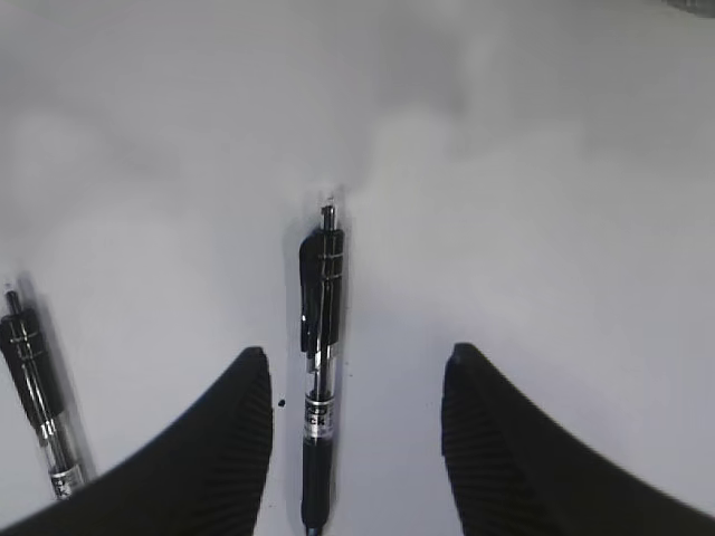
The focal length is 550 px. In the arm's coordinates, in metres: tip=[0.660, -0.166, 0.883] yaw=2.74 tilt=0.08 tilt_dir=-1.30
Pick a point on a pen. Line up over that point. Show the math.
Pen: at (24, 346)
Spot straight below the gripper: (360, 232)
Offset right in the picture ≈ -0.125 m
Offset up in the picture ≈ -0.041 m
Picture right, in the arm's axes = (cos(yaw), sin(yaw)) = (cos(2.74), sin(2.74)) = (-0.920, 0.391)
Picture up, in the arm's axes = (-sin(yaw), cos(yaw)) = (-0.391, -0.920)
Move = offset right · picture right + offset up · picture up = -0.125 · (-0.920, 0.391) + (-0.041) · (-0.391, -0.920) = (0.131, -0.011) m
New position = tip + move = (0.660, -0.166) + (0.131, -0.011) = (0.791, -0.177) m
Length of the move = √(0.131² + (-0.011)²) = 0.131 m
Lined up before the move (within 0.02 m)? 0.131 ≥ 0.02, so no
